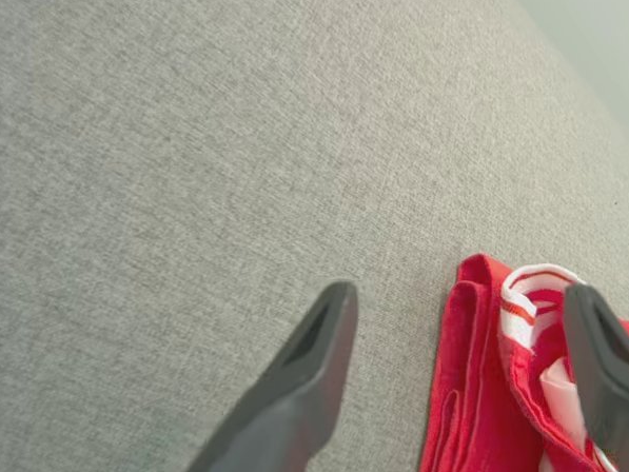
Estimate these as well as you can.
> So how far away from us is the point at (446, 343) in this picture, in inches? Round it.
8 inches
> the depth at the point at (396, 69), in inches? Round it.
9 inches
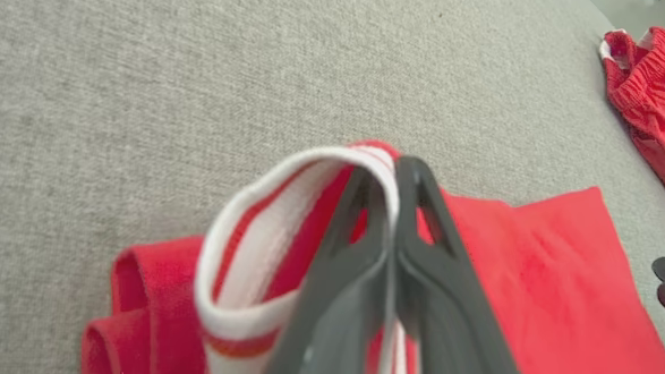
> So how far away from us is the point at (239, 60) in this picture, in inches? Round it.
7 inches
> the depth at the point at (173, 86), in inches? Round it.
6 inches
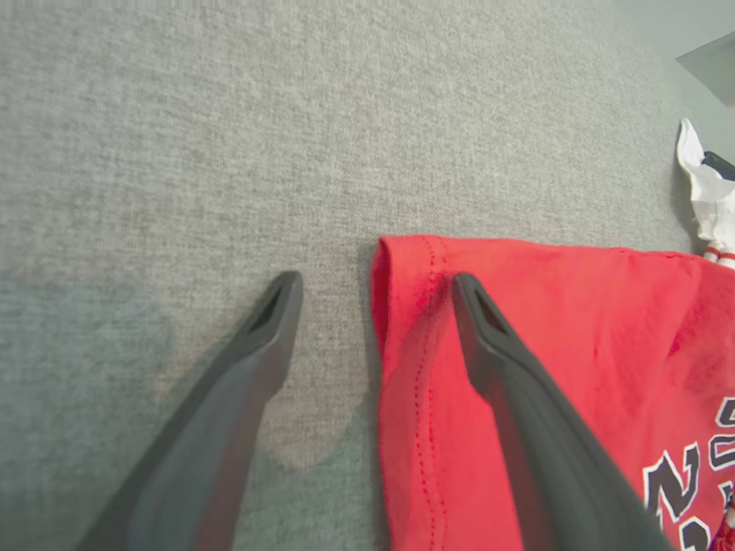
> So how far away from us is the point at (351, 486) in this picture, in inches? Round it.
4 inches
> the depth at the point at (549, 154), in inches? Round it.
6 inches
